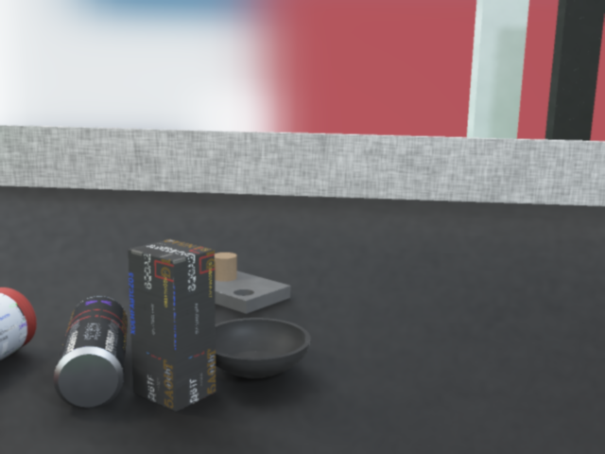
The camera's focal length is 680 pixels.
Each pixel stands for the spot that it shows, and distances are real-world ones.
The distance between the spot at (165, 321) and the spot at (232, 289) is 10.6 inches.
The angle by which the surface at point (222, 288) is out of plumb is 88°.
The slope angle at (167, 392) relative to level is 90°.
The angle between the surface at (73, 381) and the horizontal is 90°.
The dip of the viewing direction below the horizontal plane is 13°.
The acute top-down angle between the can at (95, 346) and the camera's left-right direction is 77°.
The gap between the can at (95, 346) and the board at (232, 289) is 5.7 inches.
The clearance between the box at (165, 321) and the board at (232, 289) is 6.8 inches.
